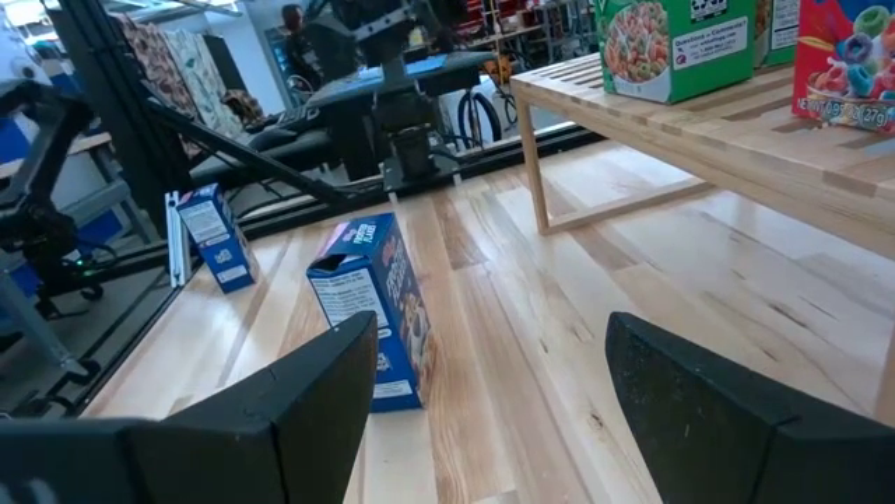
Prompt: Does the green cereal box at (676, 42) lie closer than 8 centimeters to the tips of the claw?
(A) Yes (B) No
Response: B

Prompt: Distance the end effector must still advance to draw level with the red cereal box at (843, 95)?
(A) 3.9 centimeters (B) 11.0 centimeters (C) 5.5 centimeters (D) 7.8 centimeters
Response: C

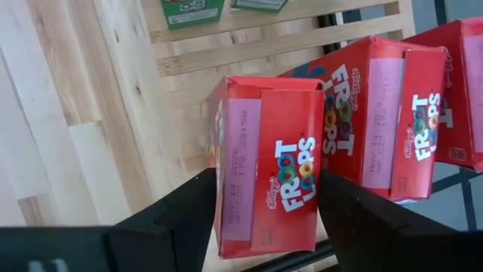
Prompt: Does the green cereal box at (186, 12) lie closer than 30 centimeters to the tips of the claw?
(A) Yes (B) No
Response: A

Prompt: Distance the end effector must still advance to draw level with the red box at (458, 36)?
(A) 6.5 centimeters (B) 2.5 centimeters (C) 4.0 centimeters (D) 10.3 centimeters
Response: B

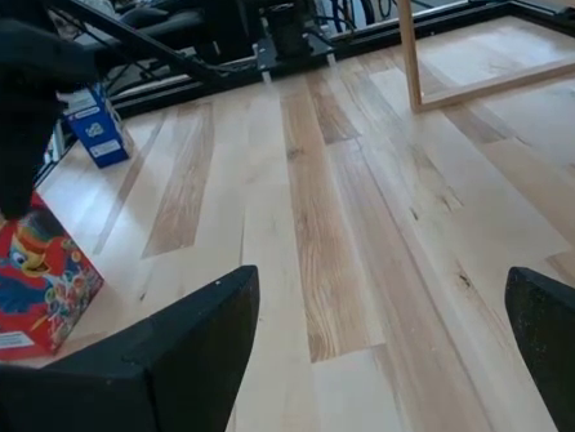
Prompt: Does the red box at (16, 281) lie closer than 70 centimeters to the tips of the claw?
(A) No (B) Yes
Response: B

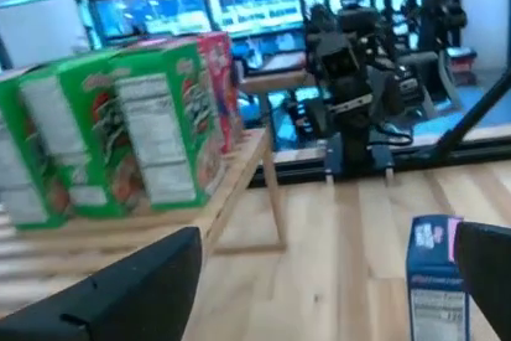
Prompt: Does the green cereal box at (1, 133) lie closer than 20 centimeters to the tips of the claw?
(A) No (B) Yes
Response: A

